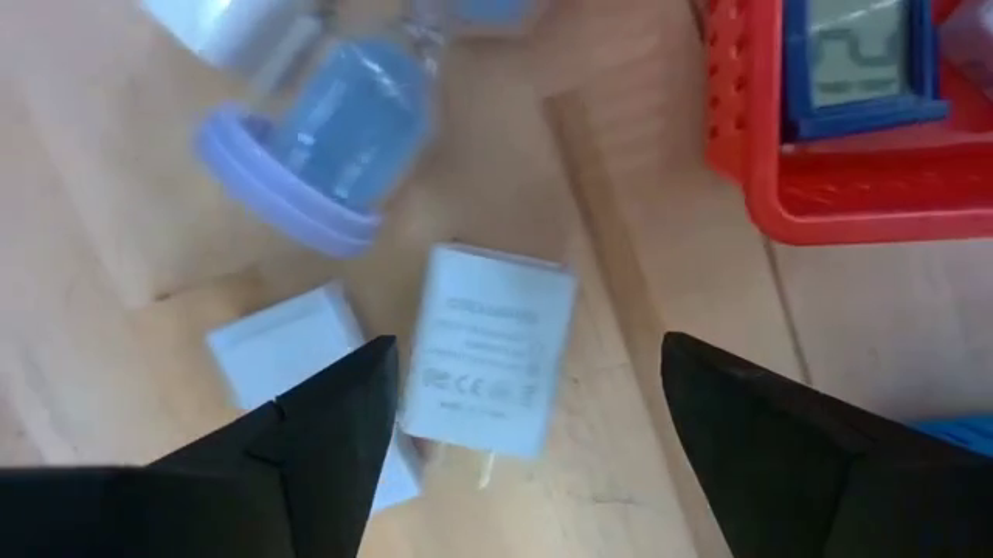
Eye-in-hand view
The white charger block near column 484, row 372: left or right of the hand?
Left.
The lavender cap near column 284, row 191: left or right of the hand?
Left.
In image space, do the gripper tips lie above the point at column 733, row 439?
Yes.
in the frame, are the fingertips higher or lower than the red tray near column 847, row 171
Lower.
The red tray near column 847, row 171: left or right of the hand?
Right.
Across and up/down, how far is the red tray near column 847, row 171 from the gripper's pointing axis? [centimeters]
6.7 centimeters to the right and 3.8 centimeters up.
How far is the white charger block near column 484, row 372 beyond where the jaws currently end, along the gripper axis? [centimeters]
1.0 centimeters.
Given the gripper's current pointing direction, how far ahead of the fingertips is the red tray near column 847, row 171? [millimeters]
14 millimeters.
